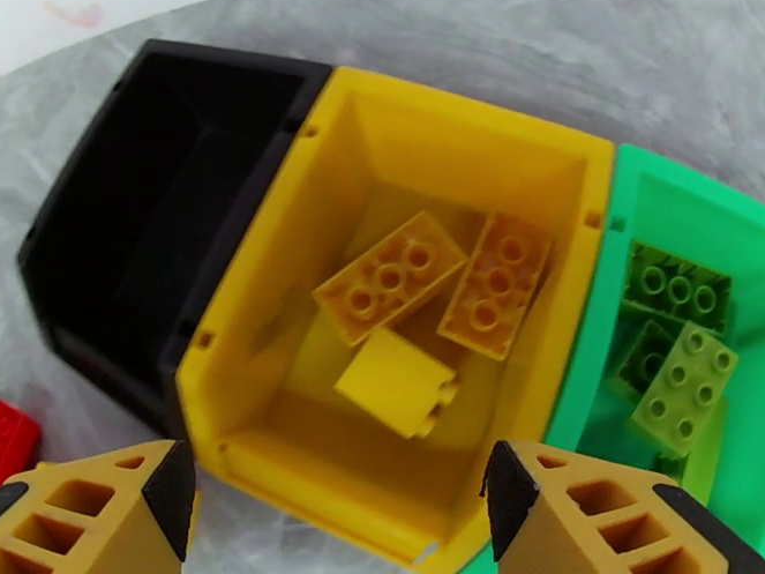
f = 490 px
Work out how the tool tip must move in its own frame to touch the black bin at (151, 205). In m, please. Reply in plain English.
The fingertips will meet the black bin at (151, 205) after a gripper-frame move of 0.11 meters left, 0.03 meters down and 0.20 meters forward.

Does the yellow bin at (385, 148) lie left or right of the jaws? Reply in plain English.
The lateral correction needed for the yellow bin at (385, 148) is to the right.

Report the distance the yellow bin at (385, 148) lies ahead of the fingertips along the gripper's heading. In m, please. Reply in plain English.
The gripper's remaining advance to be level with the yellow bin at (385, 148) is 0.16 meters.

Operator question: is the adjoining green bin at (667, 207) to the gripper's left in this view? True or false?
false

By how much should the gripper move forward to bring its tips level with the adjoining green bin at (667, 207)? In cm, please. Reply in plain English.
Ignoring sideways offset, the adjoining green bin at (667, 207) is ahead of the fingertips along the gripper's pointing direction by 9 centimeters.

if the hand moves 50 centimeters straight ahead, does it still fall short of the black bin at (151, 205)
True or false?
false

